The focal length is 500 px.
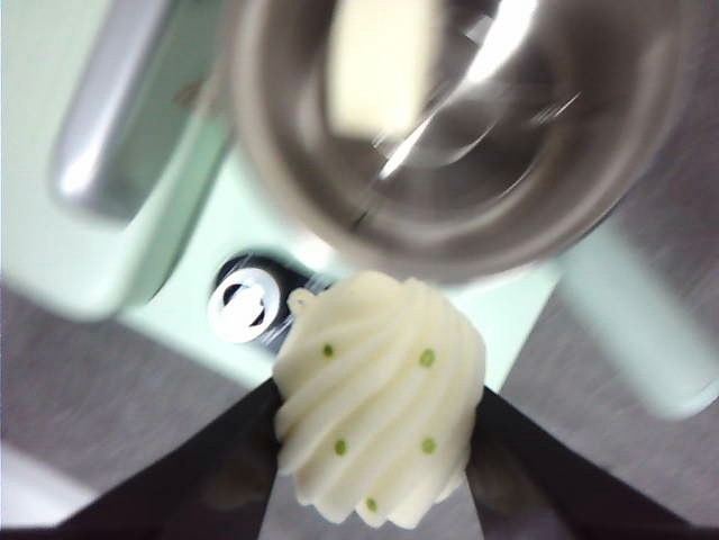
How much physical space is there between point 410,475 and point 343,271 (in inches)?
6.67

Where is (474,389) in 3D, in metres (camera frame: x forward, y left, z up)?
(0.103, -0.022, -0.025)

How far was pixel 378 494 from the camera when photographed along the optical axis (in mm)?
99

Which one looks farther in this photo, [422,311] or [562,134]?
[562,134]

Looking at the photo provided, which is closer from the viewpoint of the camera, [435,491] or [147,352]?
[435,491]

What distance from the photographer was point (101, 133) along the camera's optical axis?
0.197 metres

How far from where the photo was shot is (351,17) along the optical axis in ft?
0.579

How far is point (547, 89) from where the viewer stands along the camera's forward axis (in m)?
0.201

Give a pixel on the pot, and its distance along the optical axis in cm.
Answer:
[472, 214], 19.7 cm

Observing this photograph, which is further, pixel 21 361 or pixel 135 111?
pixel 21 361

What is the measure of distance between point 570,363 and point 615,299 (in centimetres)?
13.4

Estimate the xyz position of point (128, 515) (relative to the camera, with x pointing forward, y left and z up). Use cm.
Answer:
(6.9, 3.2, -3.3)

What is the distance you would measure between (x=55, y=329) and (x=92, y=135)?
0.198m

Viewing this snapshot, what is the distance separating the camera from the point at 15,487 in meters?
0.352

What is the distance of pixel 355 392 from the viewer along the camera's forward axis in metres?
0.100

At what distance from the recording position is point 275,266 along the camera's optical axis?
0.856ft

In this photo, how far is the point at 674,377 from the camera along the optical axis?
0.187 m

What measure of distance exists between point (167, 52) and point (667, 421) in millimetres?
335
